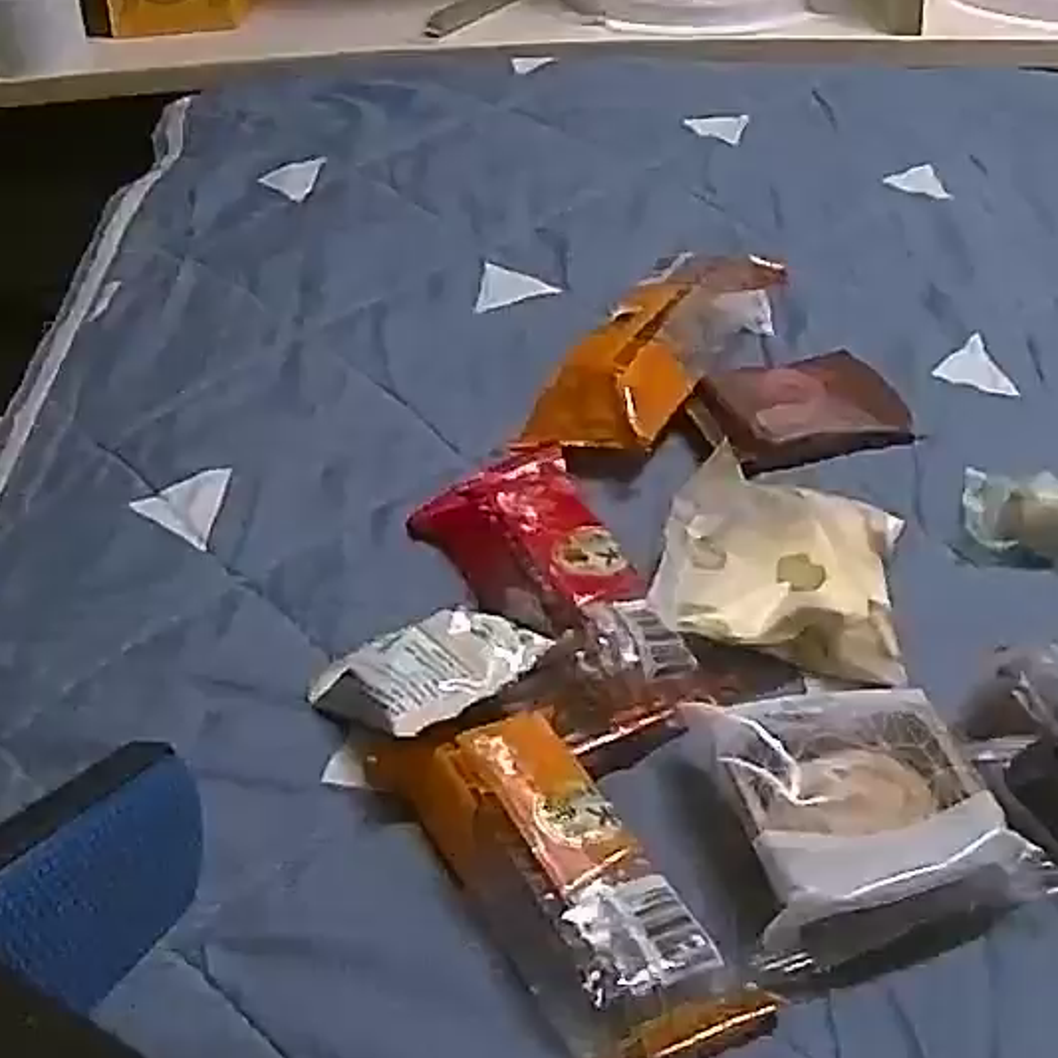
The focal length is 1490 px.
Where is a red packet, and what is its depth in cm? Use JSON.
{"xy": [527, 534], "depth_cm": 48.4}
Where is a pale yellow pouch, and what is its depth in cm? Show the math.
Position in the image: (785, 564)
Opposite edges: (664, 530), (889, 595)
Size in pixels = √((889 − 664)² + (595 − 530)²) = 234 px
Actual size ≈ 7.8 cm
Distance from the camera = focal length × actual size / size in pixels = 1490 × 7.8 / 234 = 49.7 cm
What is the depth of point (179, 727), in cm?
42.7
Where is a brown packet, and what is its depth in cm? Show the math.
Position in the image: (804, 405)
Opposite edges: (699, 432), (893, 390)
Size in pixels = √((893 − 699)² + (432 − 390)²) = 198 px
Actual size ≈ 8.1 cm
Distance from the camera = focal length × actual size / size in pixels = 1490 × 8.1 / 198 = 61.0 cm
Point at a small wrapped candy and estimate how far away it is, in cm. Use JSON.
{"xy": [1033, 519], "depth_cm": 52.6}
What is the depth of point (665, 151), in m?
0.745
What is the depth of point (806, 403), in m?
0.578
